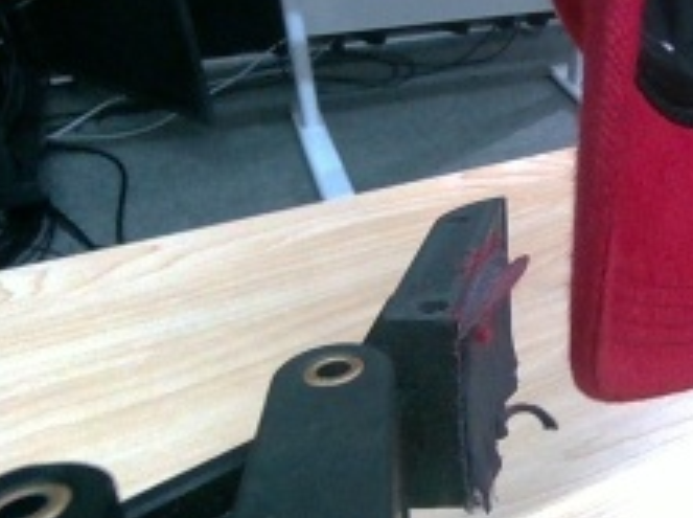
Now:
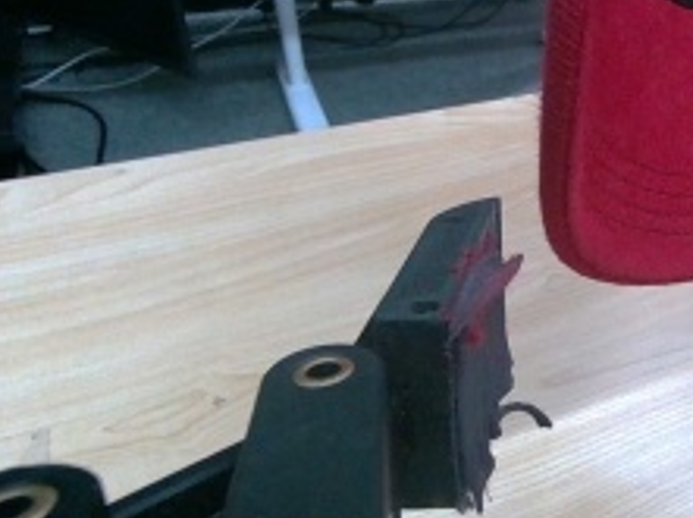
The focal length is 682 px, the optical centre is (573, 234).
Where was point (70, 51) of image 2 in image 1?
[91, 101]
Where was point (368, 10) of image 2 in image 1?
[379, 50]
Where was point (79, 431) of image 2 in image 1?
hidden
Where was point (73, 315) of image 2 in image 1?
[115, 397]
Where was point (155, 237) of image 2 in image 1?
[189, 314]
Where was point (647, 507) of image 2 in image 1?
out of view
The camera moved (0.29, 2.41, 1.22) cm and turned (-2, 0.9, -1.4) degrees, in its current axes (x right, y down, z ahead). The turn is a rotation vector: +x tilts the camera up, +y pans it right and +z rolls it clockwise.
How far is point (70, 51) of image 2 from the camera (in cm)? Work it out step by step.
In image 1: (91, 101)
Lens distortion: small
Corrected for the turn = (91, 101) rotated by (2, -0.9, 1.4) degrees = (75, 62)
Shift in y = 62 − 51 = 11 px
Pixels from centre = 62 − 234 = -172 px
Depth = (focal length × move down − pixels from centre × move ahead) / shift = (682 × 2.41 − (-172) × 1.22) / 11 = (1643.62 − (-209.84)) / 11 = 1853.46 / 11 = 168.5 cm
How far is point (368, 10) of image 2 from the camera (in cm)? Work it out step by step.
In image 1: (379, 50)
Lens distortion: small
Corrected for the turn = (379, 50) rotated by (2, -0.9, 1.4) degrees = (370, 18)
Shift in y = 18 − 10 = 8 px, too small to triangulate
Depth by eye ≈ 207.4 cm
